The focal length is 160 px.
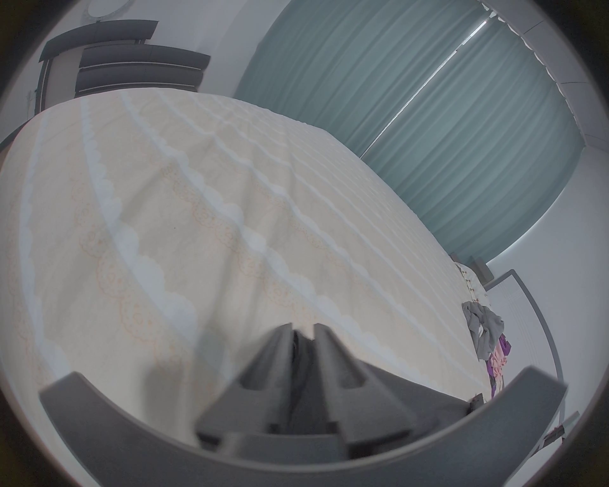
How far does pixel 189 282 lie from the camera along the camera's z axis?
84 mm

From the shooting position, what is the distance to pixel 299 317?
0.11m

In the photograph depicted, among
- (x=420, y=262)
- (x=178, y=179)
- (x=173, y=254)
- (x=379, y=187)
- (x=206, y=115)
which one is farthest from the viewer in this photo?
(x=379, y=187)

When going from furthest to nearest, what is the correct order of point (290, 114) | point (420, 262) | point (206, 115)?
point (290, 114) > point (420, 262) > point (206, 115)

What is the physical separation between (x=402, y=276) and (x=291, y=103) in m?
1.92

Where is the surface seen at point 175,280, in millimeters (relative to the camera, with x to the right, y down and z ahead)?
(-74, 21, 80)

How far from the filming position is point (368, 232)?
276mm

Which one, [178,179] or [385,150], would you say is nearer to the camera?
[178,179]

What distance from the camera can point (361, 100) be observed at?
3.698 feet

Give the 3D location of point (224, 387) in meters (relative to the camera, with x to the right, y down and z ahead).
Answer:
(-0.041, 0.074, 0.062)

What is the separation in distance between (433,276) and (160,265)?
559 mm

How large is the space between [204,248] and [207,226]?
0.77 inches

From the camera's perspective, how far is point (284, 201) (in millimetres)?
186

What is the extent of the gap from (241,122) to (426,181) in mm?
1566

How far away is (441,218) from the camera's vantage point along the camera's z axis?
1.29m

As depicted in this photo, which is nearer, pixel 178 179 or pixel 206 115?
pixel 178 179

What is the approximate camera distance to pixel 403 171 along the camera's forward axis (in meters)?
1.26

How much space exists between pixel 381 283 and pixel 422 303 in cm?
13.0

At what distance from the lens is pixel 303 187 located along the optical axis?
0.24m

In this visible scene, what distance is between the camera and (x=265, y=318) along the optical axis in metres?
0.10

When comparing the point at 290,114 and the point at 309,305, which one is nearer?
the point at 309,305

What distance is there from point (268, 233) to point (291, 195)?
0.08 meters

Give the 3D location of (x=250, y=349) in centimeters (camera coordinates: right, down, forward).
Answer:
(-3.1, 6.1, 8.2)
